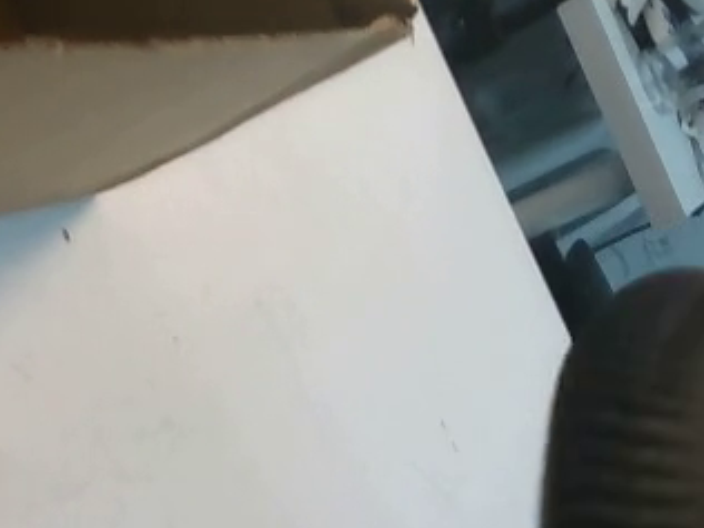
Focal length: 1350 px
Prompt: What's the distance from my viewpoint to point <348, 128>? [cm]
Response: 65.1cm

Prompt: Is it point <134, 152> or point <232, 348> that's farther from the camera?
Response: Point <232, 348>

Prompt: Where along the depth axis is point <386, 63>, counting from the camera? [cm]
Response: 72.6cm

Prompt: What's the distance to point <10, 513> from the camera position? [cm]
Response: 36.1cm

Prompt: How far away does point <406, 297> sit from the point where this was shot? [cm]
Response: 63.1cm

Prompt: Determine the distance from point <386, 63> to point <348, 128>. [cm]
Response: 8.7cm

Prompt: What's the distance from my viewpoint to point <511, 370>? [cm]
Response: 70.5cm

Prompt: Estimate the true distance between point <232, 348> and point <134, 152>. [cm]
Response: 11.7cm

